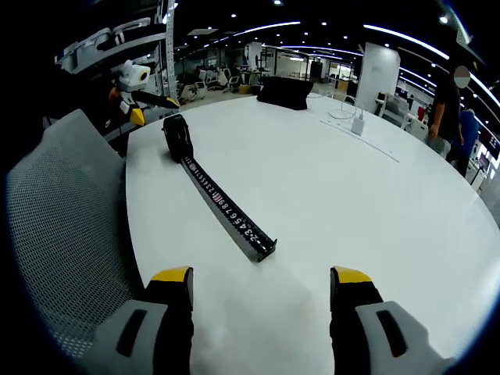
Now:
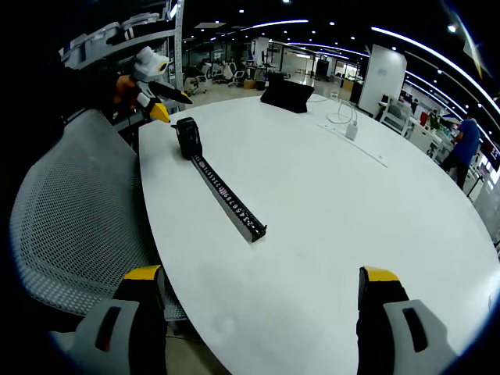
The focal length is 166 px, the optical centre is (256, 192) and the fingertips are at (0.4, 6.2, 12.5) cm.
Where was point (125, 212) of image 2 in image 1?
[109, 227]
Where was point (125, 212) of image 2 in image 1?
[109, 226]
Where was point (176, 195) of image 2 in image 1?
[163, 203]
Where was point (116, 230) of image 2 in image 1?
[99, 248]
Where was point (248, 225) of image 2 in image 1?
[251, 240]
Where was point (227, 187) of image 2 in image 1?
[223, 193]
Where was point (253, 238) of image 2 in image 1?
[260, 257]
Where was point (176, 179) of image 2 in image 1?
[165, 184]
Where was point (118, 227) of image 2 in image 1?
[100, 244]
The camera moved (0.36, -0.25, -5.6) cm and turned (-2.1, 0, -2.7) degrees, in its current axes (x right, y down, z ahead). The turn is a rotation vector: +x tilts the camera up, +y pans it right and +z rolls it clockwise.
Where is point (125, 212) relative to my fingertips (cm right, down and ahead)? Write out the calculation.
In image 1: (109, 227)
Lens distortion: too large to triangulate
Depth by eye ≈ 22.4 cm
Right of the camera ≈ -23.0 cm
Down from the camera ≈ 3.7 cm
From the fingertips = (right, down, depth) - fingertips = (-23.0, 3.7, 22.4) - (0.4, 6.2, 12.5) = (-23.4, -2.5, 9.9) cm
If I closed now, would that point be between the fingertips? no
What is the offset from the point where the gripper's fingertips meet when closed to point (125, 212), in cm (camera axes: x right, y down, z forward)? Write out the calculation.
In image 1: (109, 226)
Lens distortion: too large to triangulate
Depth by eye ≈ 22.5 cm
Right of the camera ≈ -23.1 cm
Down from the camera ≈ 3.5 cm
From the fingertips = (right, down, depth) - fingertips = (-23.1, 3.5, 22.5) - (0.4, 6.2, 12.5) = (-23.5, -2.7, 10.0) cm
If I closed now, would that point be between the fingertips? no
